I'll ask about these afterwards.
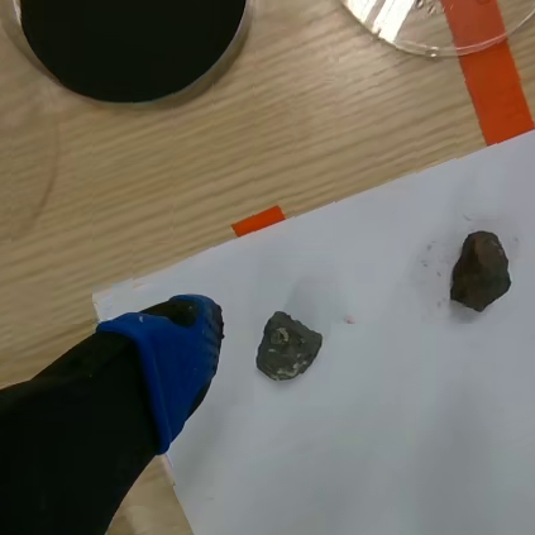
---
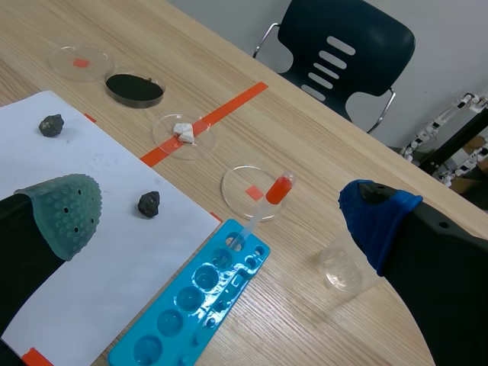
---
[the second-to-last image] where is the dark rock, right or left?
Right
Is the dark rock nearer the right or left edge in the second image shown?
Left
